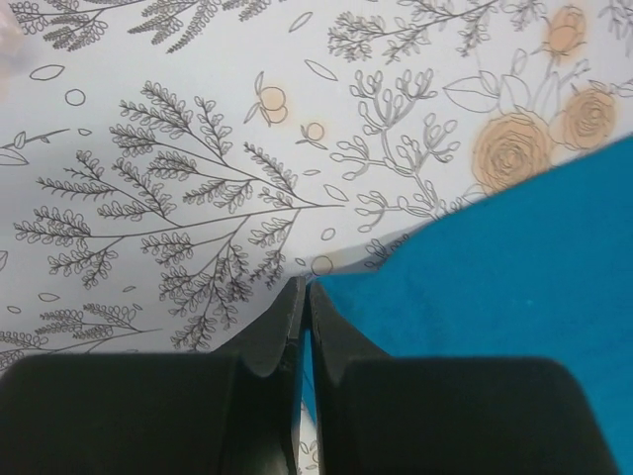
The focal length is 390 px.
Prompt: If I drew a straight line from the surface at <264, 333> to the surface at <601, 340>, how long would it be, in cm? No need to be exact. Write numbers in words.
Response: Twenty centimetres.

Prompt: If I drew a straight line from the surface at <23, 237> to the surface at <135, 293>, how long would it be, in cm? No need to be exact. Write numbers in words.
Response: Four centimetres.

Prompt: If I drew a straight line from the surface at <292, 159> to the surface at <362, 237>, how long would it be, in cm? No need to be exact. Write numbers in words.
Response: Four centimetres.

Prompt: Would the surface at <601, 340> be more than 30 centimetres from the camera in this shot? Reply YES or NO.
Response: NO.

